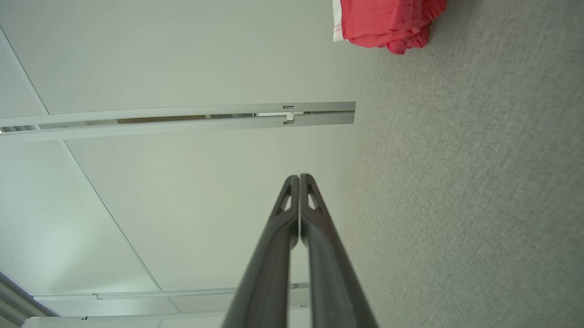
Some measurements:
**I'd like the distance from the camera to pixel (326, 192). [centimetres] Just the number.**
90.3

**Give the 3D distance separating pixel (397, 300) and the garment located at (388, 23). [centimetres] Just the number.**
28.3

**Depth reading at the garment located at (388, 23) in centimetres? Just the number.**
14.8

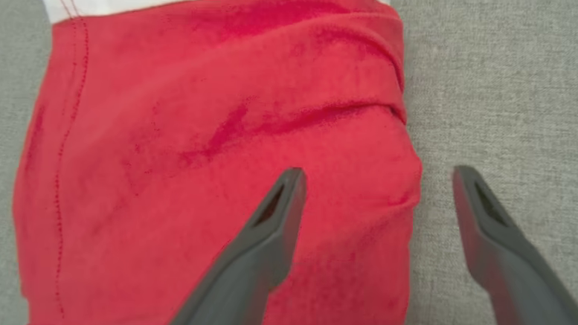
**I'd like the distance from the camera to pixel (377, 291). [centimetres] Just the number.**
11.5

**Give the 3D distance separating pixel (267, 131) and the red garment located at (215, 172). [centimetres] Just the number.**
2.4

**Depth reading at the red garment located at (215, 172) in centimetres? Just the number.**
14.3

